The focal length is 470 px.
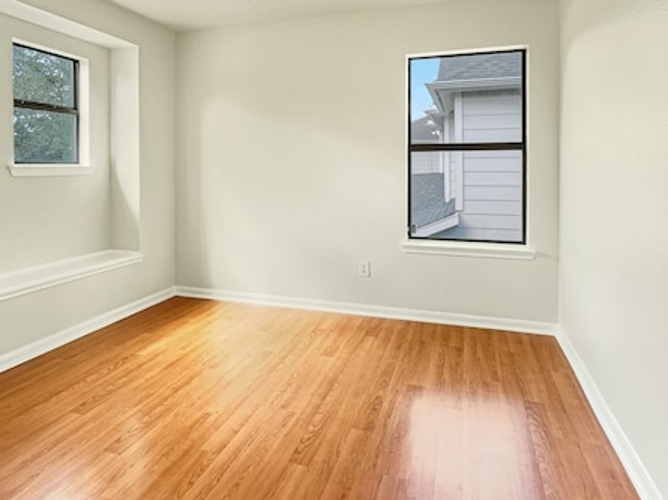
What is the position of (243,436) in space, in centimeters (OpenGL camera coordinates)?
(-42, -87, -222)

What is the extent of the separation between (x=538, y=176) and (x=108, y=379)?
3239 millimetres

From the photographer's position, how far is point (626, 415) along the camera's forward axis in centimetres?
200

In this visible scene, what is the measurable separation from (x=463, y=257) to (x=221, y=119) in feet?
8.25

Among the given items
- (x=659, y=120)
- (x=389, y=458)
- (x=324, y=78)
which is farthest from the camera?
(x=324, y=78)

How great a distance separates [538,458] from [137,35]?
4222mm

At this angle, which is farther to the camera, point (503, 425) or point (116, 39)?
point (116, 39)

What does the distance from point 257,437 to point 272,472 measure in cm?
28

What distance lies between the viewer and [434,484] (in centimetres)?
188

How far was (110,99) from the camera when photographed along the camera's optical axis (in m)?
4.16

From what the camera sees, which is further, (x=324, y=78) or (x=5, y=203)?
(x=324, y=78)

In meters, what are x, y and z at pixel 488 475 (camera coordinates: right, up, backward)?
(0.63, -0.92, -1.93)

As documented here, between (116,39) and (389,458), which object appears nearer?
(389,458)

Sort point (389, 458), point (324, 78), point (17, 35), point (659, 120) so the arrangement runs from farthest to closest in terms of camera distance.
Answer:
point (324, 78) → point (17, 35) → point (389, 458) → point (659, 120)

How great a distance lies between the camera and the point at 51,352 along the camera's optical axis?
3.24 metres

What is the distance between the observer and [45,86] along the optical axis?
3.67 metres

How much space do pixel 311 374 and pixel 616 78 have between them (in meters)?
2.23

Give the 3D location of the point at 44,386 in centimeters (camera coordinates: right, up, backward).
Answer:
(-165, -78, -273)

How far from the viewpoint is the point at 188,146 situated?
14.9 feet

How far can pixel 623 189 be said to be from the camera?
79.4 inches

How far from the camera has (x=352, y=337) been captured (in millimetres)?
3547

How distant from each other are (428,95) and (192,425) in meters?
3.01

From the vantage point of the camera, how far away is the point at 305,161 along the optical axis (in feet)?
13.5
